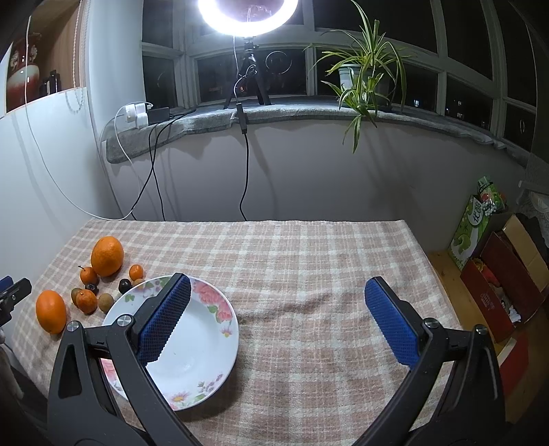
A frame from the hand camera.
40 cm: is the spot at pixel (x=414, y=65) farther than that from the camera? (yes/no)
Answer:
Yes.
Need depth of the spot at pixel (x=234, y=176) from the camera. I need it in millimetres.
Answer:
About 513 mm from the camera.
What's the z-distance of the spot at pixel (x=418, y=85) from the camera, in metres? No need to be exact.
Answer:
Depth: 0.90 m.
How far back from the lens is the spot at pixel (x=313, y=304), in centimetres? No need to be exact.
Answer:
The spot at pixel (x=313, y=304) sits about 24 cm away.
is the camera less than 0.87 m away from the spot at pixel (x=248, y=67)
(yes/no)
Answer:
Yes.
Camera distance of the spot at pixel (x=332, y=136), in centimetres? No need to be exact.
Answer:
Approximately 44 cm.
